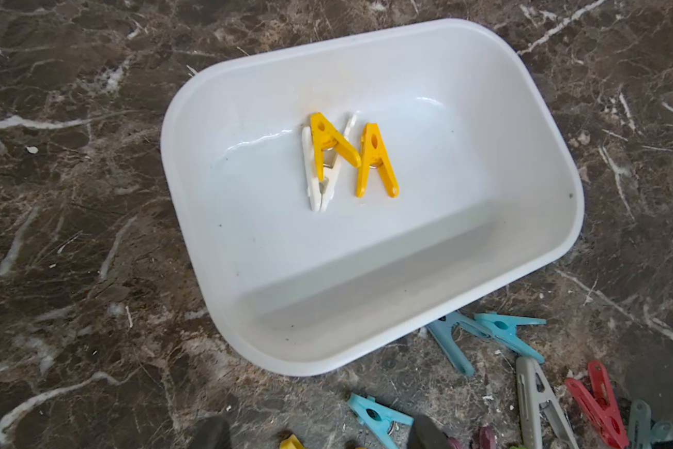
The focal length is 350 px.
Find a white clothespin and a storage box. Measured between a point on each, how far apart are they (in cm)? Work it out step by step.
White clothespin: pixel (315, 201), depth ≈ 24.2 cm
Storage box: pixel (362, 295), depth ≈ 24.1 cm
Gap across the image ≈ 6.9 cm
Depth gap = 24.2 − 24.1 = 0.1 cm
Straight-line distance = √(gap across the image² + depth gap²) = √(6.9² + 0.1²) = 6.9 cm
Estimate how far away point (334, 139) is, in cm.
24.2
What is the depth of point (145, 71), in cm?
24.8
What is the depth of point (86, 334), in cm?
20.3
